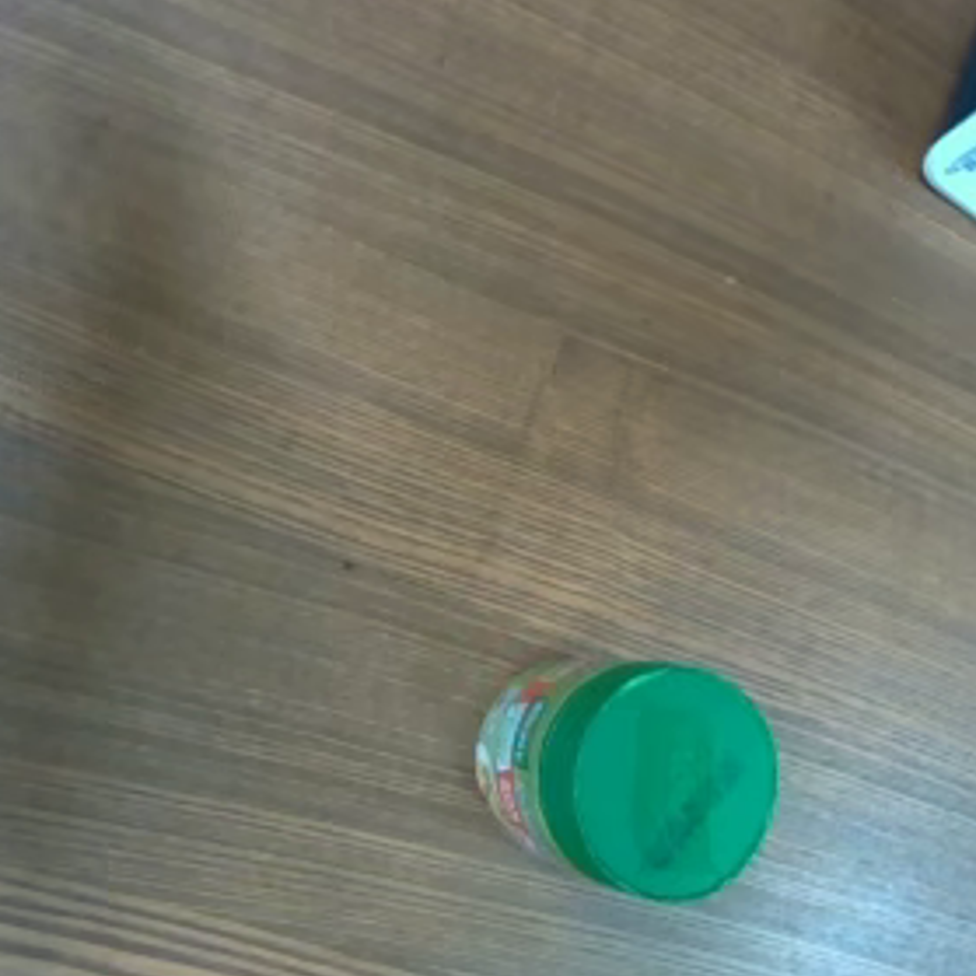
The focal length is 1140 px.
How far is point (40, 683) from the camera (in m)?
0.332
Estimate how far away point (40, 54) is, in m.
0.347
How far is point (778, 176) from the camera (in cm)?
44.9
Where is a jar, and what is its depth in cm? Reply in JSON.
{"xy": [631, 767], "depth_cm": 30.9}
